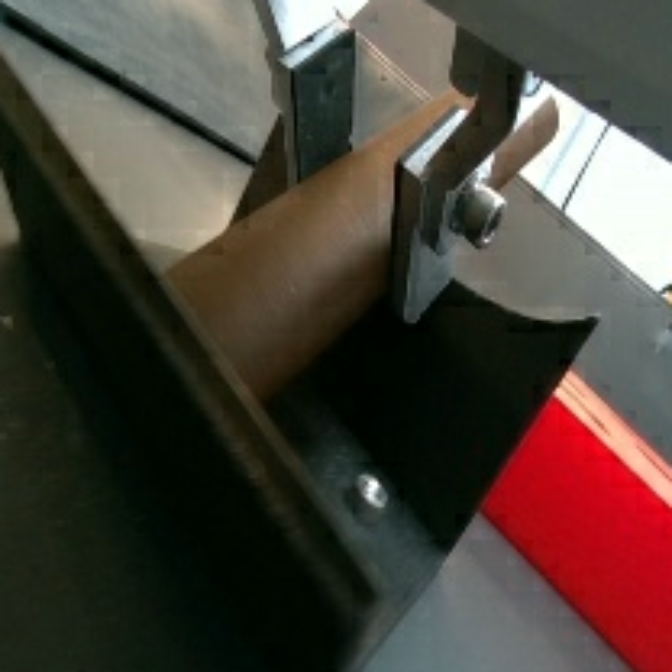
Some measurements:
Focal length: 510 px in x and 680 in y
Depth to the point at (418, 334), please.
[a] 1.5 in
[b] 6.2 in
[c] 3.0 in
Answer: b
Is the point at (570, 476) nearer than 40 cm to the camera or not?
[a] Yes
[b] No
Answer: a
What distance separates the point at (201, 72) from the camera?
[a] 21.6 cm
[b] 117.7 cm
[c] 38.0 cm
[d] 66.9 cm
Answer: c
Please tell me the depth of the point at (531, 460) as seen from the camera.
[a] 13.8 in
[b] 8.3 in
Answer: b
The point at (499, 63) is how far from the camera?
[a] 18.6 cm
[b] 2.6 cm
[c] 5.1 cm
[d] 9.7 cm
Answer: d
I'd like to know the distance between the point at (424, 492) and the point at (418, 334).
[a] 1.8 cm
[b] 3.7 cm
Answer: b
